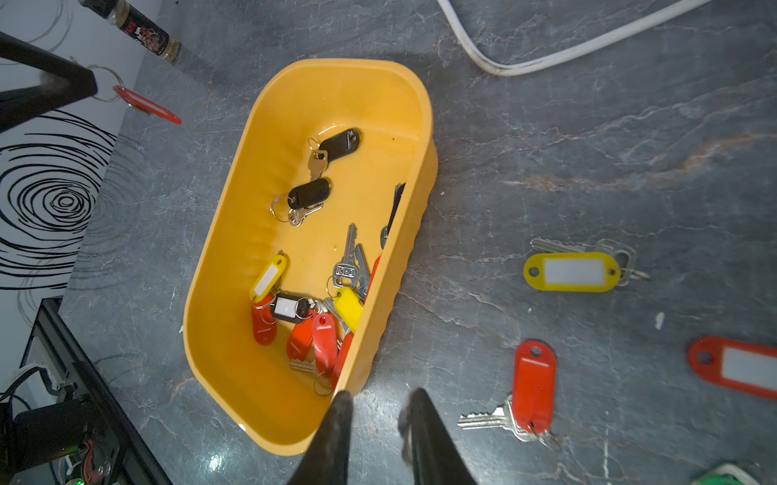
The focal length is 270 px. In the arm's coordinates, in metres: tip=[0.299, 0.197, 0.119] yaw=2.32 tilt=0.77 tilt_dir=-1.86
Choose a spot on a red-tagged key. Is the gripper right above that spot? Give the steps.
Red-tagged key: at (532, 381)
Going straight down, the gripper lands at: (451, 345)
Gap right in the image ~ 0.049 m
Gap up in the image ~ -0.015 m
Image right, in the arm's axes = (cos(yaw), sin(yaw)) = (cos(2.32), sin(2.32)) = (-0.681, 0.732)
Image up, in the arm's axes = (-sin(yaw), cos(yaw)) = (-0.732, -0.681)
Move = gap right * image right + gap up * image up = 0.049 * (-0.681, 0.732) + (-0.015) * (-0.732, -0.681) = (-0.022, 0.046) m
New position = tip + move = (0.299, 0.197) + (-0.022, 0.046) = (0.277, 0.243) m
Length of the move = sqrt((-0.022)**2 + 0.046**2) = 0.051 m
Lined up (within 0.02 m)? 0.051 >= 0.02, so no
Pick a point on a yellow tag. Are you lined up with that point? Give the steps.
Yellow tag: at (349, 308)
Going straight down, the gripper lands at: (451, 345)
Gap right in the image ~ -0.080 m
Gap up in the image ~ 0.021 m
Image right, in the arm's axes = (cos(yaw), sin(yaw)) = (cos(2.32), sin(2.32)) = (-0.681, 0.732)
Image up, in the arm's axes = (-sin(yaw), cos(yaw)) = (-0.732, -0.681)
Move = gap right * image right + gap up * image up = -0.080 * (-0.681, 0.732) + 0.021 * (-0.732, -0.681) = (0.039, -0.073) m
New position = tip + move = (0.299, 0.197) + (0.039, -0.073) = (0.338, 0.124) m
Length of the move = sqrt(0.039**2 + (-0.073)**2) = 0.083 m
Lined up (within 0.02 m)? 0.083 >= 0.02, so no
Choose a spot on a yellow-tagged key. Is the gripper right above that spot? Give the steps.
Yellow-tagged key: at (576, 271)
Going straight down, the gripper lands at: (451, 345)
Gap right in the image ~ 0.077 m
Gap up in the image ~ 0.046 m
Image right, in the arm's axes = (cos(yaw), sin(yaw)) = (cos(2.32), sin(2.32)) = (-0.681, 0.732)
Image up, in the arm's axes = (-sin(yaw), cos(yaw)) = (-0.732, -0.681)
Move = gap right * image right + gap up * image up = 0.077 * (-0.681, 0.732) + 0.046 * (-0.732, -0.681) = (-0.086, 0.025) m
New position = tip + move = (0.299, 0.197) + (-0.086, 0.025) = (0.213, 0.222) m
Length of the move = sqrt((-0.086)**2 + 0.025**2) = 0.090 m
Lined up (within 0.02 m)? 0.090 >= 0.02, so no
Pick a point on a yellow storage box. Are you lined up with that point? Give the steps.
Yellow storage box: at (325, 96)
Going straight down, the gripper lands at: (451, 345)
Gap right in the image ~ -0.092 m
Gap up in the image ~ 0.185 m
Image right, in the arm's axes = (cos(yaw), sin(yaw)) = (cos(2.32), sin(2.32)) = (-0.681, 0.732)
Image up, in the arm's axes = (-sin(yaw), cos(yaw)) = (-0.732, -0.681)
Move = gap right * image right + gap up * image up = -0.092 * (-0.681, 0.732) + 0.185 * (-0.732, -0.681) = (-0.073, -0.193) m
New position = tip + move = (0.299, 0.197) + (-0.073, -0.193) = (0.226, 0.004) m
Length of the move = sqrt((-0.073)**2 + (-0.193)**2) = 0.206 m
Lined up (within 0.02 m)? 0.206 >= 0.02, so no
